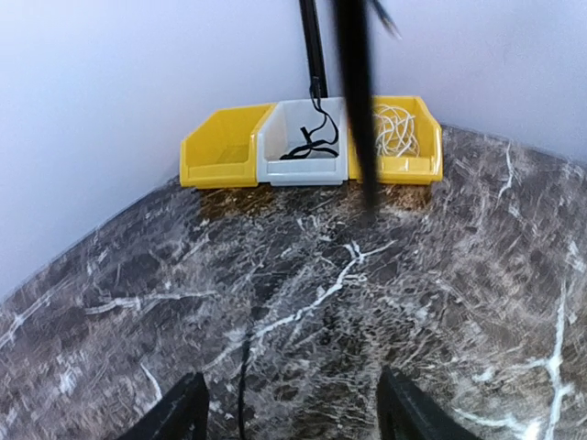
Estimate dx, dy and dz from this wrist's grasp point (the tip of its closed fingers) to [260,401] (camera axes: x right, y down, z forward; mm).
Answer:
(-22, 84, 123)

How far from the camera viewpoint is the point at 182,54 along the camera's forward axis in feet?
1.630

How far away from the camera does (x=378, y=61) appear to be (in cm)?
62.4

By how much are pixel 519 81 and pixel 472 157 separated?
8.40 inches

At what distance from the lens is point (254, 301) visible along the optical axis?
0.970 ft

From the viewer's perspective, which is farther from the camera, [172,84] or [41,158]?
[172,84]

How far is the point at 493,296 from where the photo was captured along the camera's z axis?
0.801ft

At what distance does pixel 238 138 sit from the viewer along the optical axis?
1.867 ft

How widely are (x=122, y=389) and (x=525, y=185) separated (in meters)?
0.545

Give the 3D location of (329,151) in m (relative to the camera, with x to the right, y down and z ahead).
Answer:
(0.068, -0.109, 0.481)

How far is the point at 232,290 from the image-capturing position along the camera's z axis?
31.0 centimetres

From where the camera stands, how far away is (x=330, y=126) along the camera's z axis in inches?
20.45

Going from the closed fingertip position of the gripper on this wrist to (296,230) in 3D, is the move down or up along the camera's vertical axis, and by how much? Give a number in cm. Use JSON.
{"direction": "up", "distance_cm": 4.3}

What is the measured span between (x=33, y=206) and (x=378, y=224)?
50.5cm

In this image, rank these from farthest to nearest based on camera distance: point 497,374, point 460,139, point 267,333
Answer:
1. point 460,139
2. point 267,333
3. point 497,374

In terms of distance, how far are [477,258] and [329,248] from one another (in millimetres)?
160

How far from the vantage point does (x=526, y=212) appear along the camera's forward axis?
0.318m

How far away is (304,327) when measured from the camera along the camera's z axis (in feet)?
0.864

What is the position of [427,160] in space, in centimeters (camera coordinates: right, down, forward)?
(17.6, -7.5, 36.0)

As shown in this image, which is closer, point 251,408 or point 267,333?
point 251,408

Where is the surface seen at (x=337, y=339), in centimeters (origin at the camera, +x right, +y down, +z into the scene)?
(4.3, 9.9, 24.8)

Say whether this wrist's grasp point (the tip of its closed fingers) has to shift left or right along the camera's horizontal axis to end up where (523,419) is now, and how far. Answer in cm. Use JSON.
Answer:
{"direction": "right", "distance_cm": 17.3}

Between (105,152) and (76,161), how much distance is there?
5.2 cm

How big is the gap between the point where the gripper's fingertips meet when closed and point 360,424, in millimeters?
141

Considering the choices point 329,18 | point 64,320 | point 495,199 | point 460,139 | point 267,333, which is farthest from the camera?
point 329,18

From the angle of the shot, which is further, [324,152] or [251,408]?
[324,152]

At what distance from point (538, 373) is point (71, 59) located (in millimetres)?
672
